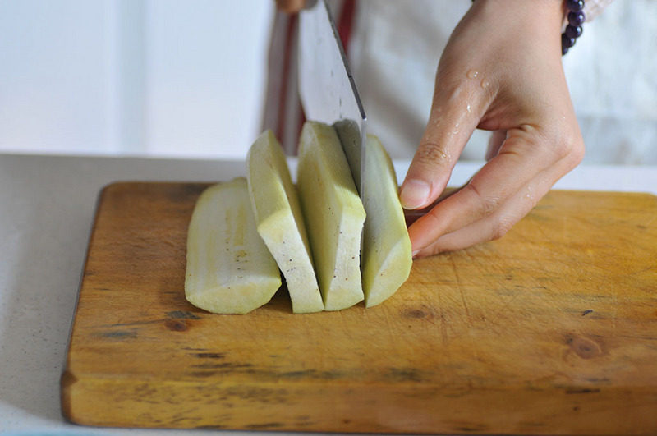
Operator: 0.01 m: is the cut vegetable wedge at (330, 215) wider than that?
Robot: Yes.
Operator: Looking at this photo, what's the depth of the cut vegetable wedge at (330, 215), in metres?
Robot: 0.481 m.
